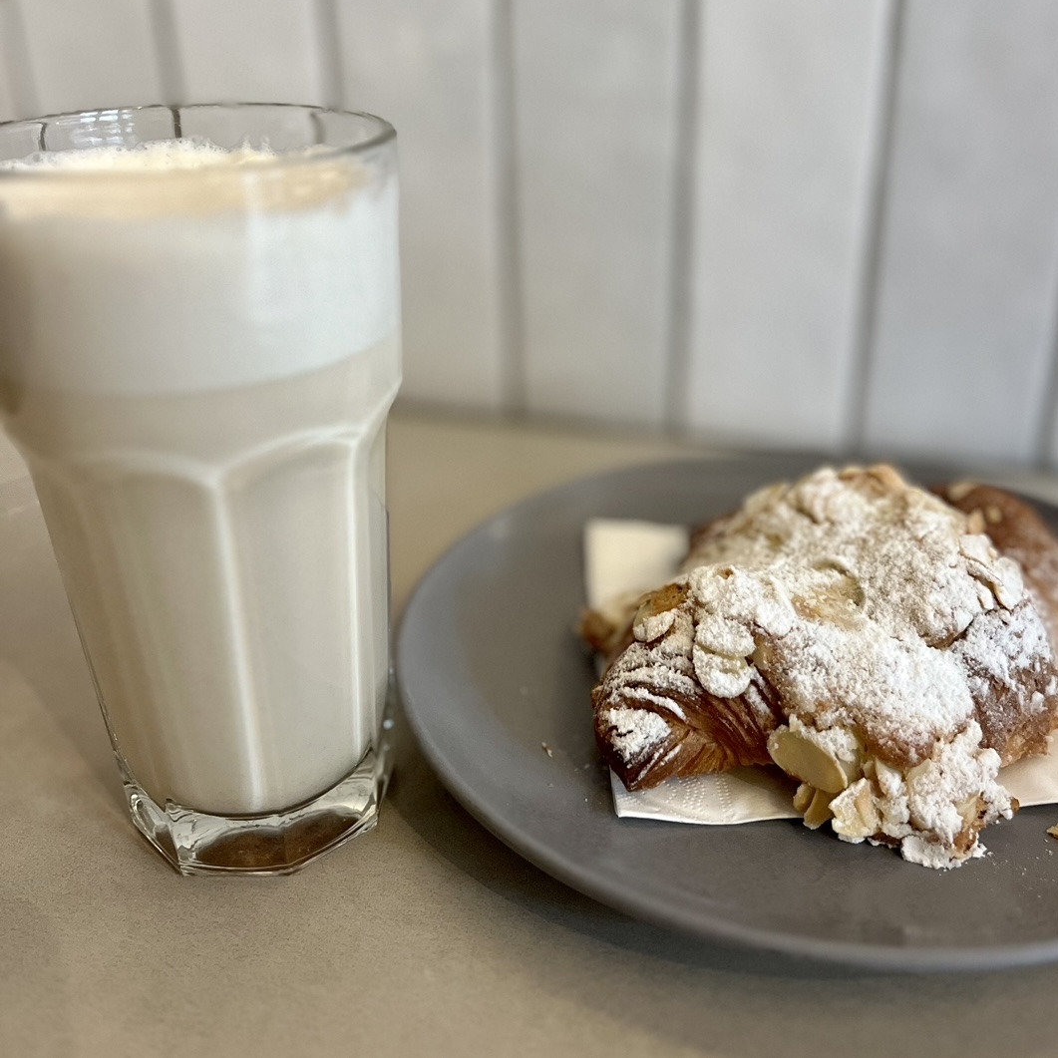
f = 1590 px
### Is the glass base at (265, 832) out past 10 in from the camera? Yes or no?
Yes.

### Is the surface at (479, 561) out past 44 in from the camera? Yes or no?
No.

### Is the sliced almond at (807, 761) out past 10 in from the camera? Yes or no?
Yes.

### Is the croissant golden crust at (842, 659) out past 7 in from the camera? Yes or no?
Yes.

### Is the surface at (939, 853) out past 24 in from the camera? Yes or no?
No.

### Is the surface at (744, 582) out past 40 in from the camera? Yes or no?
No.

